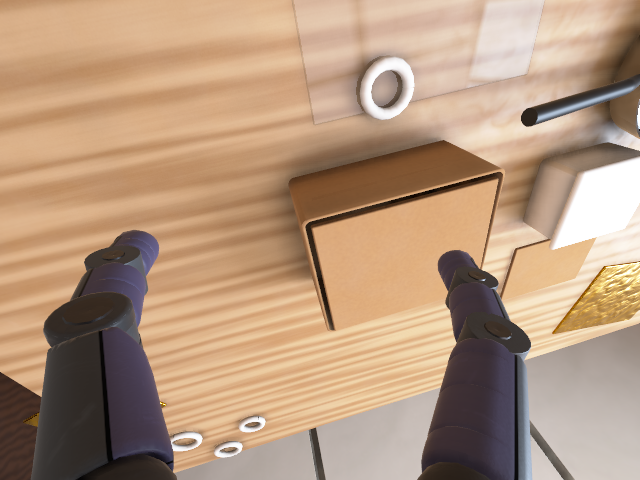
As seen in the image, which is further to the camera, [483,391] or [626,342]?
[626,342]

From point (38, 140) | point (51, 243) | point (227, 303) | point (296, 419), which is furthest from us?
point (296, 419)

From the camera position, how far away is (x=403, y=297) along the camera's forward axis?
0.398 m

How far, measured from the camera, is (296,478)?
1.321 metres

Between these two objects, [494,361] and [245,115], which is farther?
[245,115]

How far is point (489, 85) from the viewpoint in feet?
1.260

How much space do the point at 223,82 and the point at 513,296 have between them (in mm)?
741

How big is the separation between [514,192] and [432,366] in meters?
0.535

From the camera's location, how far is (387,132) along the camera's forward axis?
1.281 ft

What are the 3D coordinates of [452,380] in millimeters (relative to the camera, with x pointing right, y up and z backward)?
(34, -36, -72)

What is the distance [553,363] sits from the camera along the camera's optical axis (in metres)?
1.528

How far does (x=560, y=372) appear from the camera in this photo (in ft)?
4.882

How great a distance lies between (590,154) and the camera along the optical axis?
45.5 centimetres

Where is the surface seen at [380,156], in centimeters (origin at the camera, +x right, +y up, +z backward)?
(8.5, 11.8, -40.0)

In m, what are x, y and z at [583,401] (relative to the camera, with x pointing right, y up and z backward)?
(1.271, -0.779, -1.371)

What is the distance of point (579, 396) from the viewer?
139.0cm

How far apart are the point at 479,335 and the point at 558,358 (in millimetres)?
2019

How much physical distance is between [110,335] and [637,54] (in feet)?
2.093

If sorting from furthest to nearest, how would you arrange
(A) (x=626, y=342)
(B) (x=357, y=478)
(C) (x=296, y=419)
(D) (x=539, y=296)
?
(A) (x=626, y=342), (B) (x=357, y=478), (C) (x=296, y=419), (D) (x=539, y=296)

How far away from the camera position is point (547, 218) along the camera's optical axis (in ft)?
1.601

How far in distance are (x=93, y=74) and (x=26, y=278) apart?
1.000 feet

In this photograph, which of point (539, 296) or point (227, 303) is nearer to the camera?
point (227, 303)

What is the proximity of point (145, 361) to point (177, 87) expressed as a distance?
13.00 inches
